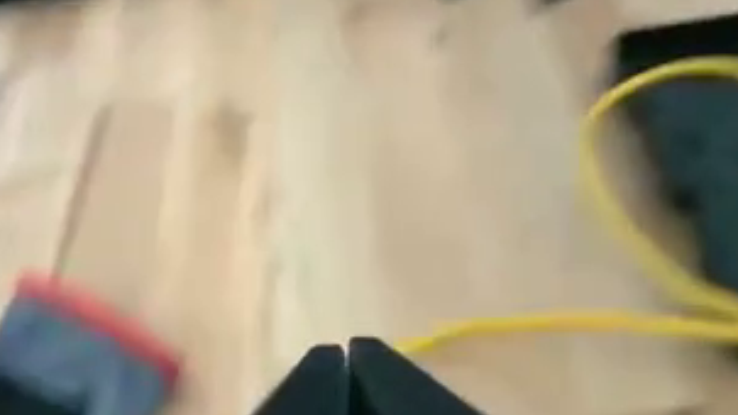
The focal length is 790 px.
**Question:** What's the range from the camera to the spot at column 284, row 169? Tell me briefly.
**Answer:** 332 millimetres or so.

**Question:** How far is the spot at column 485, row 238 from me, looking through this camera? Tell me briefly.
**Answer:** Estimated at 293 millimetres.

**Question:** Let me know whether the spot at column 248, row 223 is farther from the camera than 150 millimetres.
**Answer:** yes

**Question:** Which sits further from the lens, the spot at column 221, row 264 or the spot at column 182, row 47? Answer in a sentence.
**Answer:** The farther one is the spot at column 182, row 47.

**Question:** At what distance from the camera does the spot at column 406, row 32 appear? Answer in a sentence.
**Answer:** The camera is 389 millimetres from the spot at column 406, row 32.

